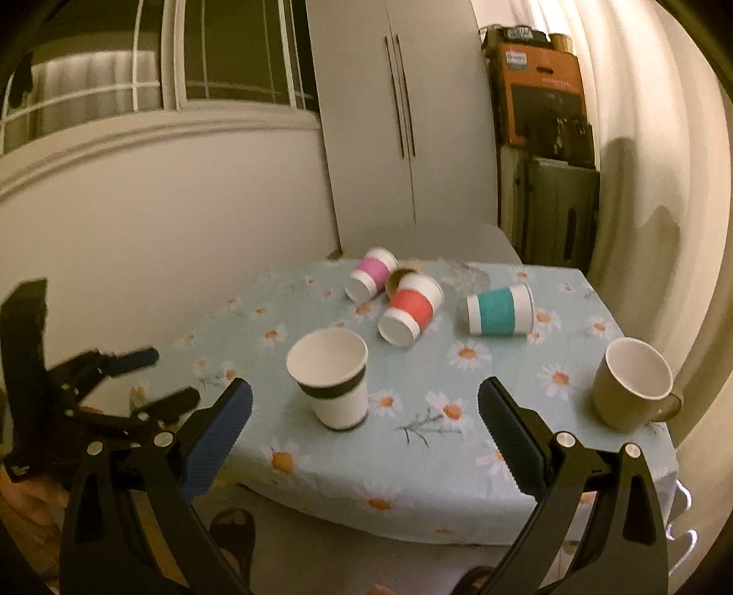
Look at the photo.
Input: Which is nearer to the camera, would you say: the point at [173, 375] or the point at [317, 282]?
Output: The closer one is the point at [173, 375].
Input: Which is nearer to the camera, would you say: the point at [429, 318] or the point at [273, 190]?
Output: The closer one is the point at [429, 318].
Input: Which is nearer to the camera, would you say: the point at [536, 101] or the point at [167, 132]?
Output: The closer one is the point at [167, 132].
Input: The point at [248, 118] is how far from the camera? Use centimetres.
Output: Maybe 90.8 centimetres.
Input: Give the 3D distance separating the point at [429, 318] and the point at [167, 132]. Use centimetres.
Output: I get 91.0 centimetres.
